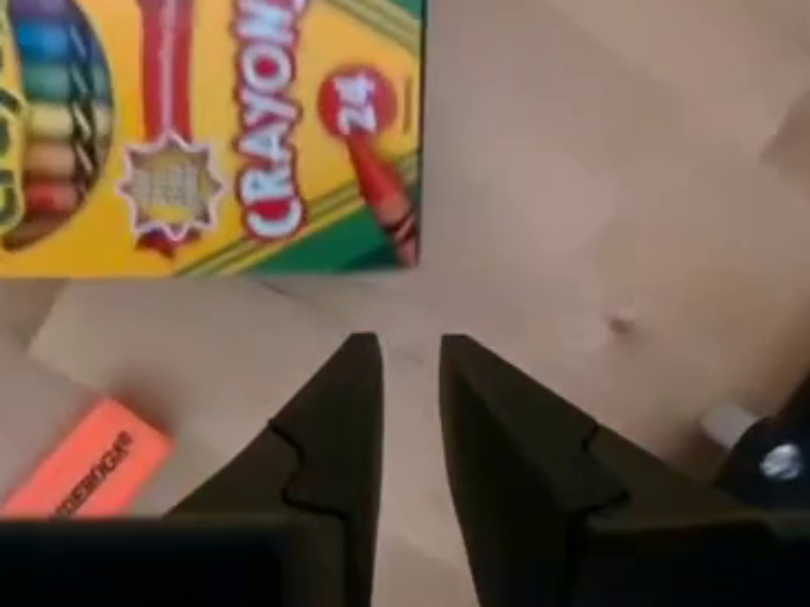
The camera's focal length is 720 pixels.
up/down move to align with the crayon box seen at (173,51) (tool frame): Up by 1.7 inches.
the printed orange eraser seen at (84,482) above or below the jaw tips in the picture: Below.
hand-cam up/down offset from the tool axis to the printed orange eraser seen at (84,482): Down by 2.3 inches.
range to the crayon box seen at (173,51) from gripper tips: 3.0 inches.
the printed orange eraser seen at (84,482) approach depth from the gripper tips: 1.8 inches.
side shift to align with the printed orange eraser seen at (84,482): Left by 2.9 inches.
